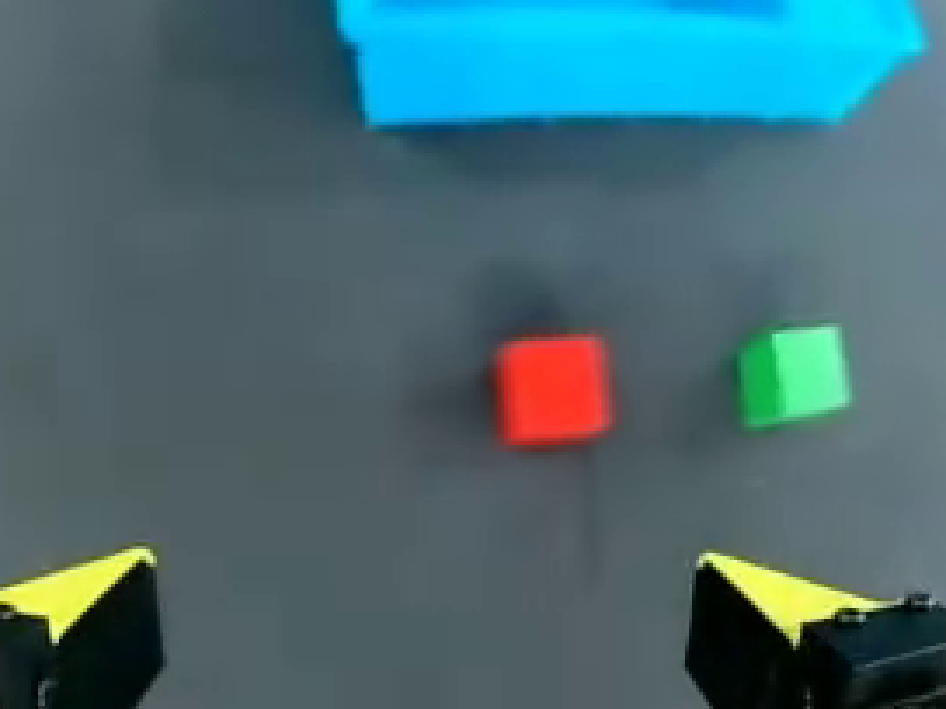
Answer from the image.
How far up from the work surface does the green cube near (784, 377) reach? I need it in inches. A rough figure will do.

~1 inch.

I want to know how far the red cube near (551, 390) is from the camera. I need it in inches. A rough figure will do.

~9 inches.

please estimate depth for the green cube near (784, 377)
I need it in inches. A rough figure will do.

~9 inches.

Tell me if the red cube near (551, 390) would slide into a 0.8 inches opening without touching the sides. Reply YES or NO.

NO.

